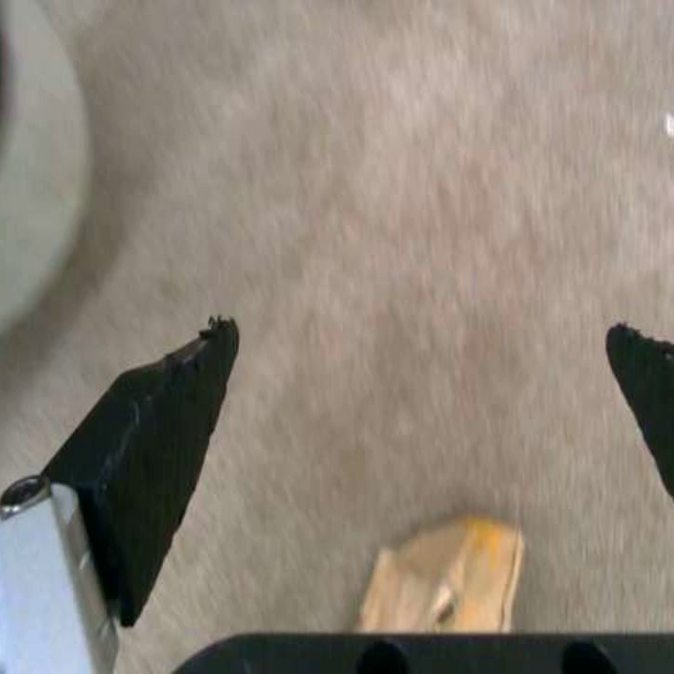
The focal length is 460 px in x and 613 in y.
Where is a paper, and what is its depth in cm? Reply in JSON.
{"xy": [449, 581], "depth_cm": 24.7}
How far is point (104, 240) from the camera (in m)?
0.386
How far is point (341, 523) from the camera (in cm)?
30.7
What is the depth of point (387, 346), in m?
0.346
